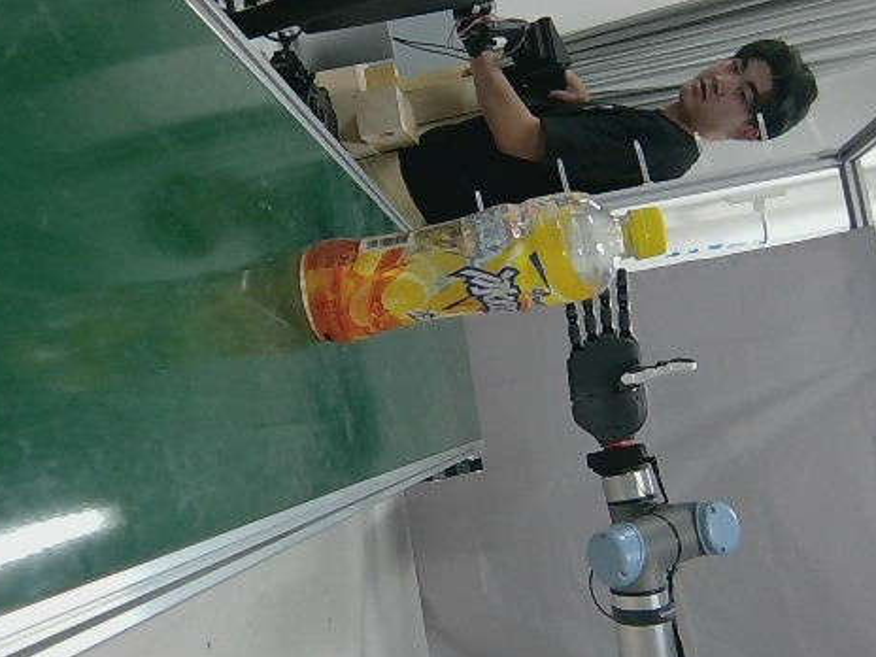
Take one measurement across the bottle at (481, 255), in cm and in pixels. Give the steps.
Real size ≈ 5.8 cm
Edge pixels: (475, 215), (491, 309)
Size in pixels = sqrt((491 - 475)^2 + (309 - 215)^2) = 95 px
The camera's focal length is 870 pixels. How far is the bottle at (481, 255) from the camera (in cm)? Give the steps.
Distance = focal length * real size / size in pixels = 870 * 5.8 / 95 = 53.1 cm
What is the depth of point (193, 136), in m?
0.389
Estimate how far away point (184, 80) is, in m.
0.388
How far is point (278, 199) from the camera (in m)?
0.508
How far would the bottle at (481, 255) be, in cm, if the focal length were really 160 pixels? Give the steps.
Distance = focal length * real size / size in pixels = 160 * 5.8 / 95 = 9.8 cm
